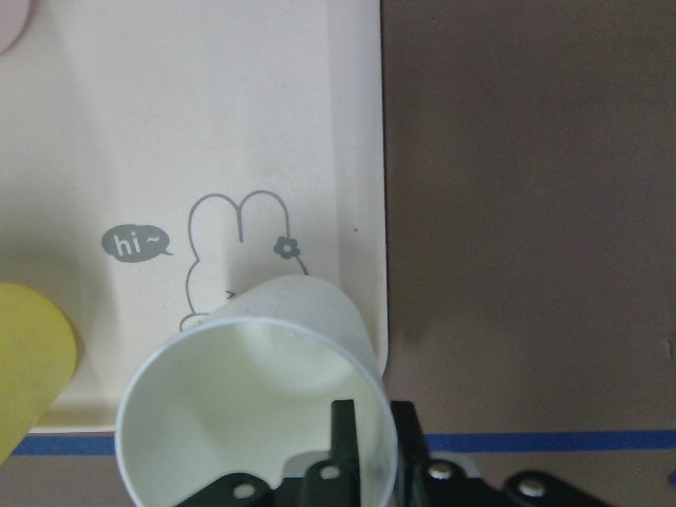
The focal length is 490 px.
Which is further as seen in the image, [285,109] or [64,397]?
[64,397]

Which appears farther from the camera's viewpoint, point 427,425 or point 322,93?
point 427,425

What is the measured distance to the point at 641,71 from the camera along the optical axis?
7.37 inches

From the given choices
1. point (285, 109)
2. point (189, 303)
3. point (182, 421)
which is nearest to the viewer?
point (182, 421)

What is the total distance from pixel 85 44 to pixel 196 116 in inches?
1.95

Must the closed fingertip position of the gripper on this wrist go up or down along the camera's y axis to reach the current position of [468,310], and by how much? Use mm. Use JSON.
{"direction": "up", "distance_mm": 34}

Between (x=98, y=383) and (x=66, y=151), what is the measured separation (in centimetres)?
10.3

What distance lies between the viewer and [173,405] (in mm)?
169

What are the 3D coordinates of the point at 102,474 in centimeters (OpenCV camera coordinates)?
(-11.4, 10.5, 23.4)

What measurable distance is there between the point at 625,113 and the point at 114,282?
0.220 metres

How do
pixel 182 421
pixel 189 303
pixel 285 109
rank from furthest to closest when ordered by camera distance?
pixel 189 303
pixel 285 109
pixel 182 421

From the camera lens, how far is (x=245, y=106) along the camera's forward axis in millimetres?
192

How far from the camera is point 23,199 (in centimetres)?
20.3

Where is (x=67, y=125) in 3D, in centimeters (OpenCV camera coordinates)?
(-10.9, -5.2, 19.6)

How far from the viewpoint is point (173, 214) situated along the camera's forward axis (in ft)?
0.667

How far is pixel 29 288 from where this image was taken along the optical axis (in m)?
0.209

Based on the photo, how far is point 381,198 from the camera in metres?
0.197

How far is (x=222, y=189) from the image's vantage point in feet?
0.658

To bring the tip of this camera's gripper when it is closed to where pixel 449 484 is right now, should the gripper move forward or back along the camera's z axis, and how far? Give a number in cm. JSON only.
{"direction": "back", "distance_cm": 5.1}

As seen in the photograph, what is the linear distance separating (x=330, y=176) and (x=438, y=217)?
0.048 meters

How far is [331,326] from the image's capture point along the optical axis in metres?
0.150

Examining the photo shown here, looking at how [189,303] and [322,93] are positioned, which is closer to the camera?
[322,93]

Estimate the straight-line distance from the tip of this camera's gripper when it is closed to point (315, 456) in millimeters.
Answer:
43

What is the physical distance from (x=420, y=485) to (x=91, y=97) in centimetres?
18.3

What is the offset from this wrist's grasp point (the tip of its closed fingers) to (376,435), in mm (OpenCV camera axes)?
(-1, 1, -2)

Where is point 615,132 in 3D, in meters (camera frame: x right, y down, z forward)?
(0.108, -0.049, 0.193)

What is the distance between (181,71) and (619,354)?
0.218 metres
